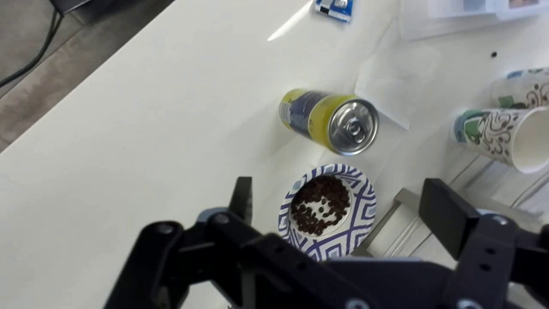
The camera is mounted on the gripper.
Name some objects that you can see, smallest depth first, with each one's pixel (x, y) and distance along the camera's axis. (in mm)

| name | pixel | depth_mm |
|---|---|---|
| yellow soda can | [345, 125] | 287 |
| patterned paper cup | [519, 139] | 412 |
| white paper napkin | [393, 78] | 455 |
| patterned paper cup | [528, 89] | 461 |
| patterned paper bowl | [340, 240] | 477 |

